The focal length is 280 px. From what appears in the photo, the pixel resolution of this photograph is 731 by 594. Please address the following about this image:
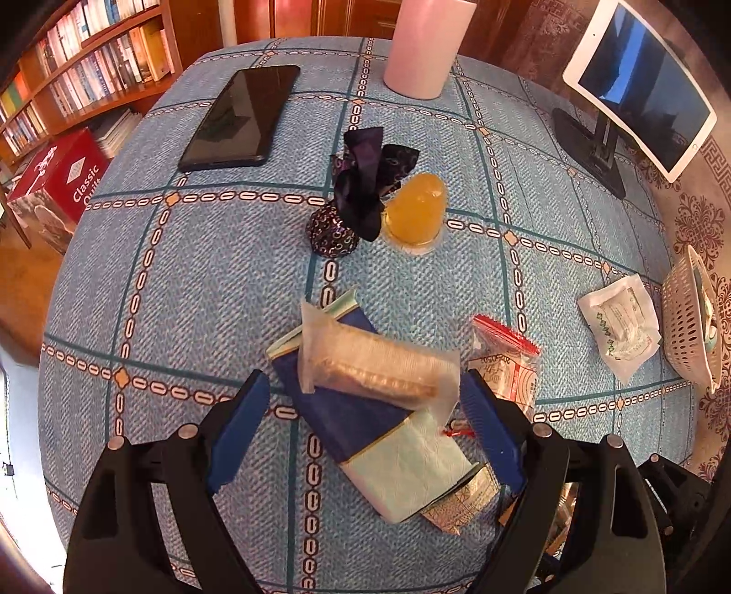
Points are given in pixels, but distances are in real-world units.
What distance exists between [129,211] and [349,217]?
7.49 inches

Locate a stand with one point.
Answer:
(605, 152)

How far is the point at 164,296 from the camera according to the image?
0.463 ft

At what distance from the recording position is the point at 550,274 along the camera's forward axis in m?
0.180

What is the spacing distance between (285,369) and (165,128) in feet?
0.854

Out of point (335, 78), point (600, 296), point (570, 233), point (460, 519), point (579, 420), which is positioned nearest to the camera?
point (460, 519)

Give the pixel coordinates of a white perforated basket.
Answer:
(685, 329)

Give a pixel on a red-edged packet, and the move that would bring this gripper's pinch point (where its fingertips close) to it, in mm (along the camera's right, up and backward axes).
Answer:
[503,361], offset (73, 3, 0)

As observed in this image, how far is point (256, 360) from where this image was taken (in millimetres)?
138

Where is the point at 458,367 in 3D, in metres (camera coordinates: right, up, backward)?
(0.045, -0.032, -0.126)

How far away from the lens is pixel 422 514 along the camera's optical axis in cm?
11.9

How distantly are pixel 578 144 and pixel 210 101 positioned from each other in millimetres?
454

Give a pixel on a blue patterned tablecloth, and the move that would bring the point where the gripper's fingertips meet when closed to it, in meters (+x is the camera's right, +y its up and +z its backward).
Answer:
(206, 283), offset (-0.092, 0.044, -0.016)

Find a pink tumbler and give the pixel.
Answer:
[421,46]

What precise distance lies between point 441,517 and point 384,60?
440 millimetres

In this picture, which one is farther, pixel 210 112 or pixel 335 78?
pixel 335 78

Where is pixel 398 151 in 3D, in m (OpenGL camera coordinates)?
(0.012, 0.052, -0.089)

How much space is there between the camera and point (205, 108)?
197 mm

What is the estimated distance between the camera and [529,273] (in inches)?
6.92

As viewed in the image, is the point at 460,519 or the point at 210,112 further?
the point at 210,112

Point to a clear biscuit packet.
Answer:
(375,366)

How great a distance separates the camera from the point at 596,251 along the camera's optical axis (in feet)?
0.646

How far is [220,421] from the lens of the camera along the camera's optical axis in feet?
0.246
